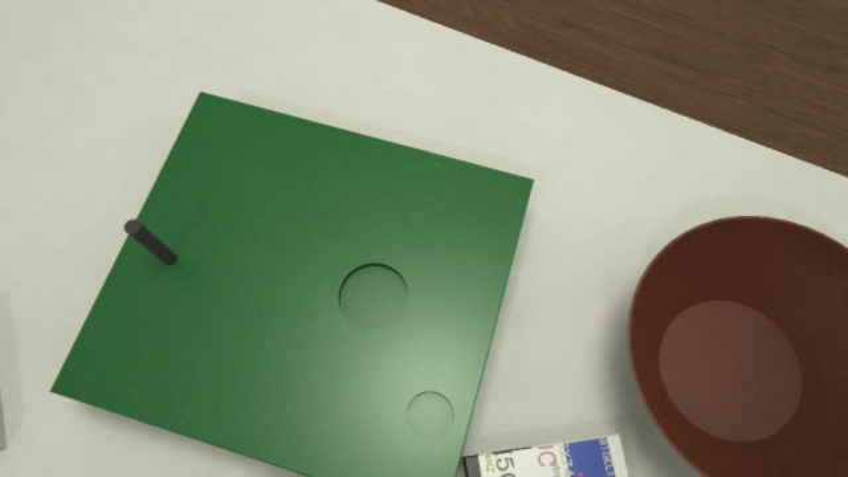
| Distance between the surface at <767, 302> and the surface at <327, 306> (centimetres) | 21.7 centimetres |
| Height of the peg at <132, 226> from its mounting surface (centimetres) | 4.2 centimetres |
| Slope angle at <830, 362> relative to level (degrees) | 54 deg |
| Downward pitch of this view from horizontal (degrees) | 69 deg |
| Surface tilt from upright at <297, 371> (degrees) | 90 deg |
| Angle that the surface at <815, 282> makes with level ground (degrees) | 57 deg |
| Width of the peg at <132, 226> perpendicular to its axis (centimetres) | 0.7 centimetres |
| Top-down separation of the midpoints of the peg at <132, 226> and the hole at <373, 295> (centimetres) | 10.0 centimetres |
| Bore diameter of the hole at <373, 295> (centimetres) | 3.3 centimetres |
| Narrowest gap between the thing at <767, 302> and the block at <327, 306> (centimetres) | 5.6 centimetres |
